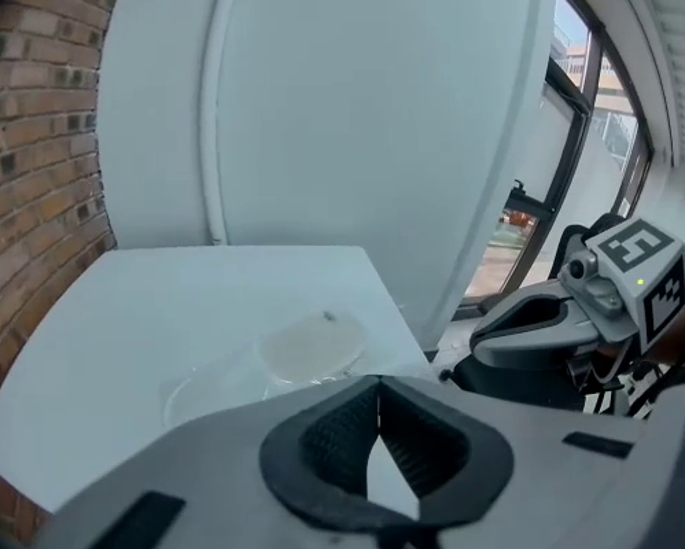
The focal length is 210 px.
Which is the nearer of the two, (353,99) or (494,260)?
(353,99)

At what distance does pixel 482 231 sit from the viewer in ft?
2.26

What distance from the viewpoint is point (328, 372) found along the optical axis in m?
0.27

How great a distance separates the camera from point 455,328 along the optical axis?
1.49m

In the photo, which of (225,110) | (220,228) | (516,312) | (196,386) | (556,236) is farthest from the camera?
(556,236)

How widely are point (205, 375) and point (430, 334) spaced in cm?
108.3

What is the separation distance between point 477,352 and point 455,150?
67.2 cm

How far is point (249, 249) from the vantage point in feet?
1.82

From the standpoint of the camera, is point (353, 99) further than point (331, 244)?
No

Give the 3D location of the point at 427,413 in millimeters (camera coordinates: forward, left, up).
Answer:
(62, -29, -51)

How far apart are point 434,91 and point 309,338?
71.7cm

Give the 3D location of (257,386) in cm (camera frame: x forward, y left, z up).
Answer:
(24.3, 11.3, -14.1)

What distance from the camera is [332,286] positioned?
447mm

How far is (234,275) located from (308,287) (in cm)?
17.1

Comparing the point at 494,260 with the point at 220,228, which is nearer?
the point at 220,228

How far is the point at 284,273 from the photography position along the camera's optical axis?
46.9cm

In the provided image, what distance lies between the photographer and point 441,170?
0.59 m

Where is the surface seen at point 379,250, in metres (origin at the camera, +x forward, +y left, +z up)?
(0.721, -0.130, 0.086)

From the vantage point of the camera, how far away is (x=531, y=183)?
988mm

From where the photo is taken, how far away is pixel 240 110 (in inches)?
17.18

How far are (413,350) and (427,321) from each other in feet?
2.53

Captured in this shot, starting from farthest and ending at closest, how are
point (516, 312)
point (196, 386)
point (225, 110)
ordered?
1. point (225, 110)
2. point (196, 386)
3. point (516, 312)

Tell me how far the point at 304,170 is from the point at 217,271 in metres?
0.34
